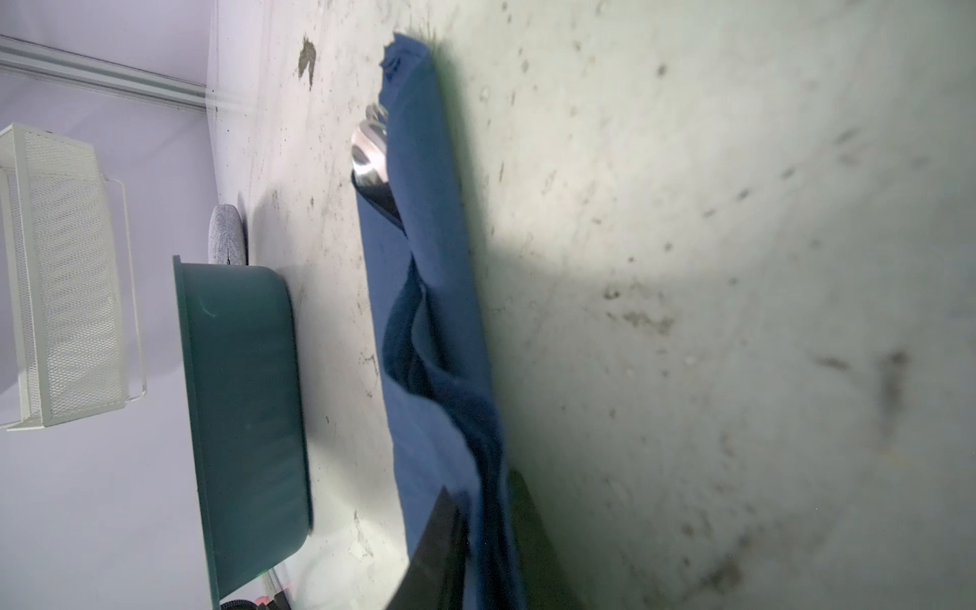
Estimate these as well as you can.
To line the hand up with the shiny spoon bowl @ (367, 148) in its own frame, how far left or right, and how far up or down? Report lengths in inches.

Move 1.4 inches to the left and 3.0 inches up.

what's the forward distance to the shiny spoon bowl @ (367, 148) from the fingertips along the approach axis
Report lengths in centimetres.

6.1 centimetres in the pointing direction.

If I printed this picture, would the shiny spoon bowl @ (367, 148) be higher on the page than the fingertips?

Yes.

